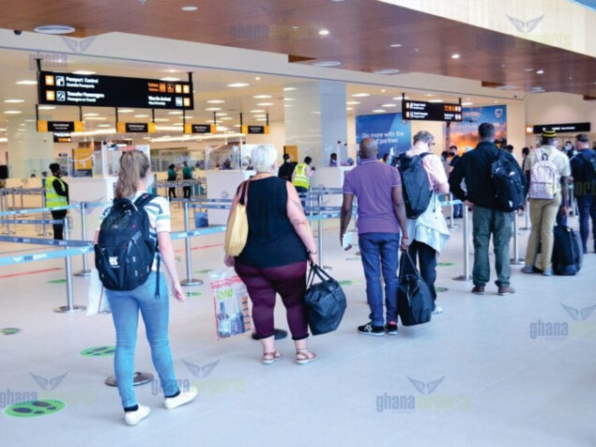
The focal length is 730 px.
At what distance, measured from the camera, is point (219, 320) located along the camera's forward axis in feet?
17.7

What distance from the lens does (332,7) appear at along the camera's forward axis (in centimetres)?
815

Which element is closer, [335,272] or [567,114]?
[335,272]

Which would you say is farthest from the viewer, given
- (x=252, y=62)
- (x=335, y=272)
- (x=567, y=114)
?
(x=567, y=114)

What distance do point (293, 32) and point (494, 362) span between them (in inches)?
236

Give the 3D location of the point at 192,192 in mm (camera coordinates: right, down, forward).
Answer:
(-4074, -1182, 28358)

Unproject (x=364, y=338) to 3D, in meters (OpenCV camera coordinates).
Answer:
(0.54, 0.94, 5.97)

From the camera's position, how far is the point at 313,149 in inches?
740

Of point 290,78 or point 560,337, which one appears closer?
point 560,337

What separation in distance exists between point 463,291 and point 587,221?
3.32 m

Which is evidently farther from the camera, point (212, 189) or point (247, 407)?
point (212, 189)

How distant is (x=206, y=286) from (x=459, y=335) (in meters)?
3.70

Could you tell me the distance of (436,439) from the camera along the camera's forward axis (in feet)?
12.5

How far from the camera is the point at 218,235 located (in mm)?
14885

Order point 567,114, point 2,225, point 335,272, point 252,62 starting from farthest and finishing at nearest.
1. point 567,114
2. point 2,225
3. point 252,62
4. point 335,272

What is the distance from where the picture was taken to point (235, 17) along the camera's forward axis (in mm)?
8658

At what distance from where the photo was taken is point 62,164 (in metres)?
20.1

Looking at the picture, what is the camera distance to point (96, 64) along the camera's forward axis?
48.6 feet

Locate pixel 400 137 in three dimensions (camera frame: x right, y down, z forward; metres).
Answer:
(4.78, -4.01, 34.29)

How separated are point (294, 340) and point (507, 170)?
308cm

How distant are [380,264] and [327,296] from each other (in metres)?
1.25

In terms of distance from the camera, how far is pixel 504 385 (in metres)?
4.64

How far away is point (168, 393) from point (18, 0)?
4830 millimetres
